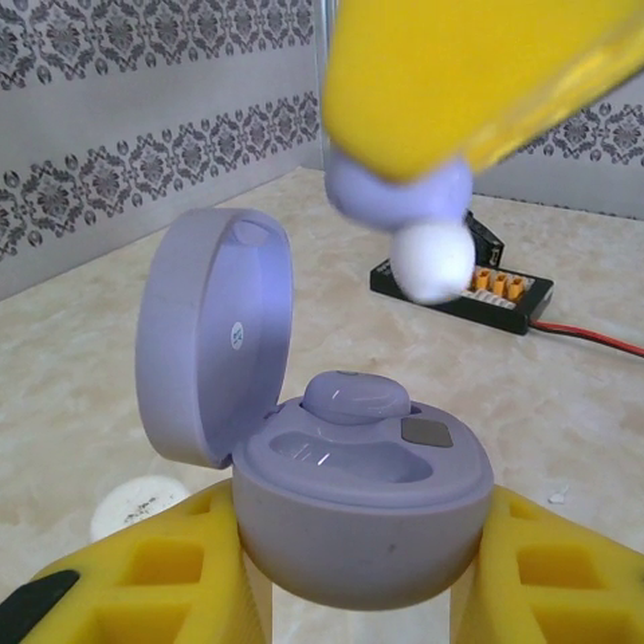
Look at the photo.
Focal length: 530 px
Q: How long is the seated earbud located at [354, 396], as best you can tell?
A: about 20 millimeters
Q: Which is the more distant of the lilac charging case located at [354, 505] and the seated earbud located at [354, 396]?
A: the seated earbud
